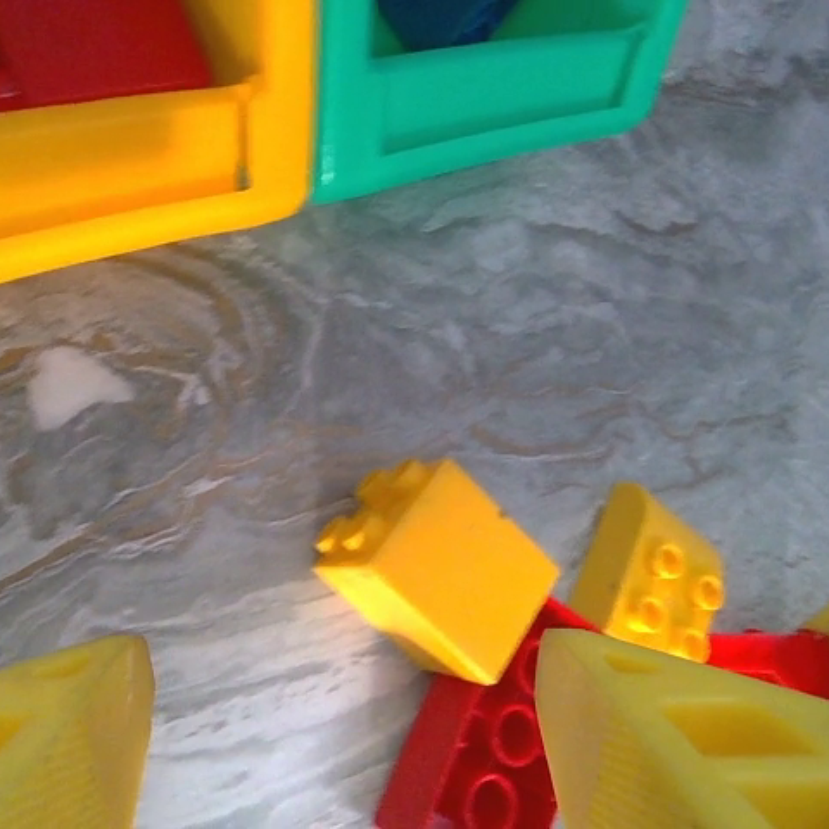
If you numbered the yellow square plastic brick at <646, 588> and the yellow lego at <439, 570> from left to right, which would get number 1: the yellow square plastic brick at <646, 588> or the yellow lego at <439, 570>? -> The yellow lego
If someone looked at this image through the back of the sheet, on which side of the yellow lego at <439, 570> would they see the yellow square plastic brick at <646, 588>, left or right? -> Left
